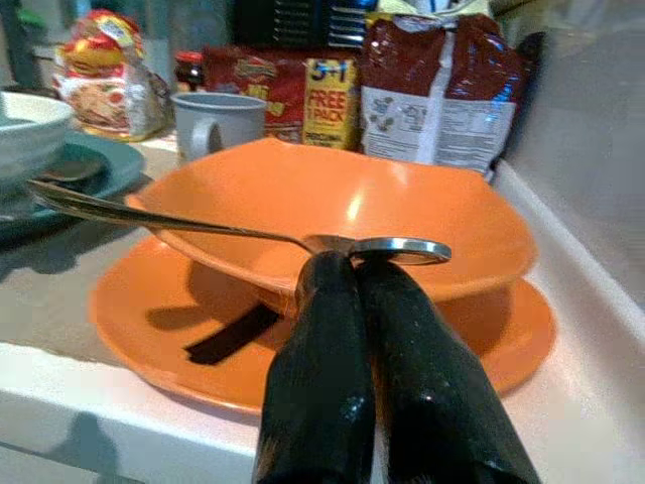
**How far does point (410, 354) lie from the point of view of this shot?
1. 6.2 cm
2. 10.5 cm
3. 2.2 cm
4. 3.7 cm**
1

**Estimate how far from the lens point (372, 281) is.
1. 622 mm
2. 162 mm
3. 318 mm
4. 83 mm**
4

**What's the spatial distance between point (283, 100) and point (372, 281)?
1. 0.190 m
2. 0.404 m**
2

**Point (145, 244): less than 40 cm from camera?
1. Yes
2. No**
1

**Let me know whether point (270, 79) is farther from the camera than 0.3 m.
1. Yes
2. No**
1

